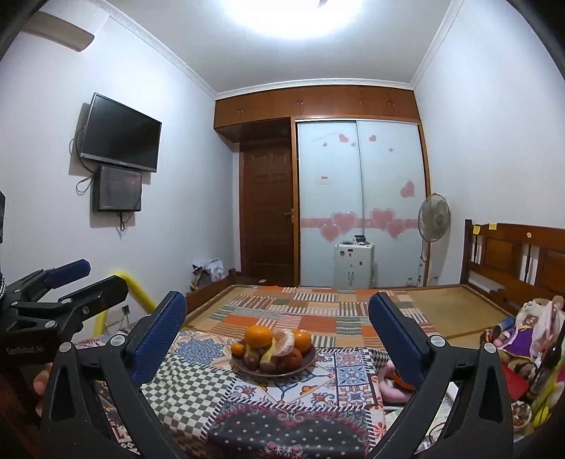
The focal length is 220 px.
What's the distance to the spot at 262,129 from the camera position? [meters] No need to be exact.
About 2.61 m.
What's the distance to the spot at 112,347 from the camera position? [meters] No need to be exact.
About 0.06 m.
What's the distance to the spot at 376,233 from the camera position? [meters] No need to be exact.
About 2.16 m.
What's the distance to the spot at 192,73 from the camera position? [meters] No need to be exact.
About 1.80 m.
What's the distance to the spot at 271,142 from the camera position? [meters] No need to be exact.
About 3.00 m.
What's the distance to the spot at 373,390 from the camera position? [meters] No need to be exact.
About 0.31 m.
